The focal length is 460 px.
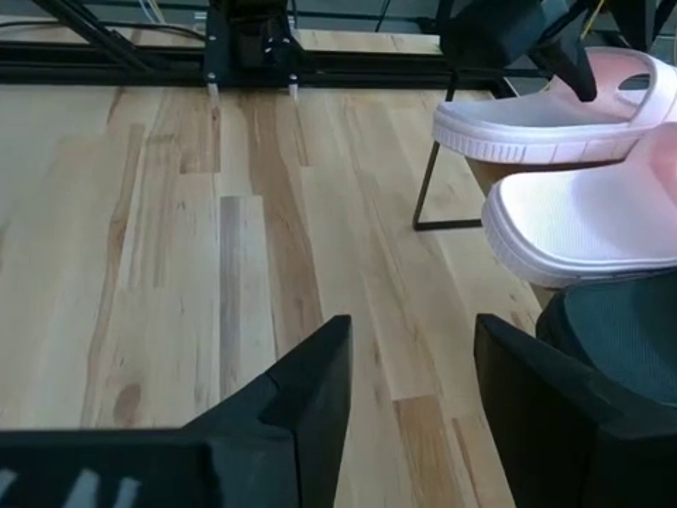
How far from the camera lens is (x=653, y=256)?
9.47 inches

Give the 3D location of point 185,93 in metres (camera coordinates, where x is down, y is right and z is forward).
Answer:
(-0.210, -0.199, 0.616)

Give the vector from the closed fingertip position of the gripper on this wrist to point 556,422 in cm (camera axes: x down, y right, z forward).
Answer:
(0.7, 1.3, -4.1)

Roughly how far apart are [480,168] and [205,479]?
33.3cm

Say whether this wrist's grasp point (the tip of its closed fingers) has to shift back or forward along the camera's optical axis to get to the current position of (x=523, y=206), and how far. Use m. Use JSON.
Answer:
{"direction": "forward", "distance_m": 0.147}

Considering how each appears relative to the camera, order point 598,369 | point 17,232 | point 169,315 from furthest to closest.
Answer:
point 17,232
point 169,315
point 598,369

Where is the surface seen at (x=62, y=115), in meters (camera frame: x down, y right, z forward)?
(-0.165, -0.325, 0.567)

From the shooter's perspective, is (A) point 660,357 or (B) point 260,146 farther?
(B) point 260,146

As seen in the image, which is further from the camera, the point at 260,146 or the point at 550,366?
the point at 260,146

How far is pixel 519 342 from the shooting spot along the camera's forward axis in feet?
0.28

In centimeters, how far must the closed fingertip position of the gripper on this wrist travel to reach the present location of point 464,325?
32.4

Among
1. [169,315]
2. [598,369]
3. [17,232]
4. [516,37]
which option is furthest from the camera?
[17,232]

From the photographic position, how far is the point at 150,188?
498 millimetres

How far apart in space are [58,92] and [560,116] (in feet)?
1.93

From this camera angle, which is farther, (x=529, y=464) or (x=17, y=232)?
(x=17, y=232)

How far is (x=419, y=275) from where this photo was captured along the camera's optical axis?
0.45 metres

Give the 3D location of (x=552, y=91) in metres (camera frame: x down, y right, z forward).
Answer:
(-0.126, 0.165, 0.338)

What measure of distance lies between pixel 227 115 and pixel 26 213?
0.25 metres

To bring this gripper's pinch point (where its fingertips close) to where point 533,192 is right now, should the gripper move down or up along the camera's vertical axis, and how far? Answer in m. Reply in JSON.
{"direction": "up", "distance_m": 0.056}

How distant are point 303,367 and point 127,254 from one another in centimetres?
40.8

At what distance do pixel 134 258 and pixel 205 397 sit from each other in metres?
0.16

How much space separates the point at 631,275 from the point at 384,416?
0.675ft

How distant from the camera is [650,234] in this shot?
254 mm

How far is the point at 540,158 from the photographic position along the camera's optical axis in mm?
289

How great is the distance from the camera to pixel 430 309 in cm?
42.2

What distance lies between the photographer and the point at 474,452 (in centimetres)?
34.0

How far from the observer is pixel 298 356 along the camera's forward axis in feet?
0.27
